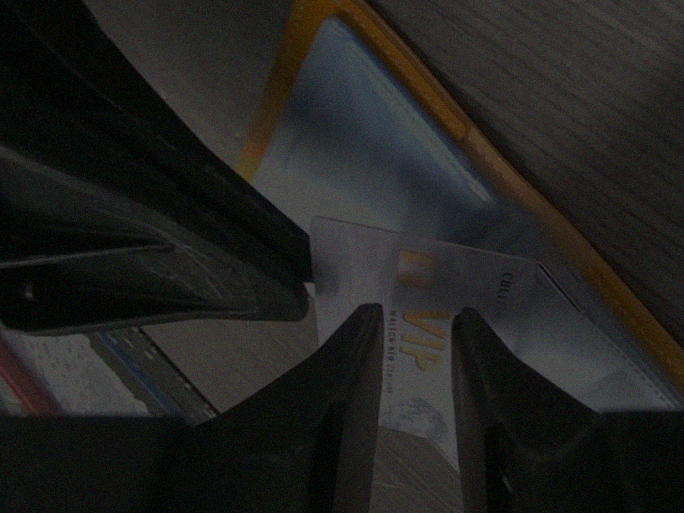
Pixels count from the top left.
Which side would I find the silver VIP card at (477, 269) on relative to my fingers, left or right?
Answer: right
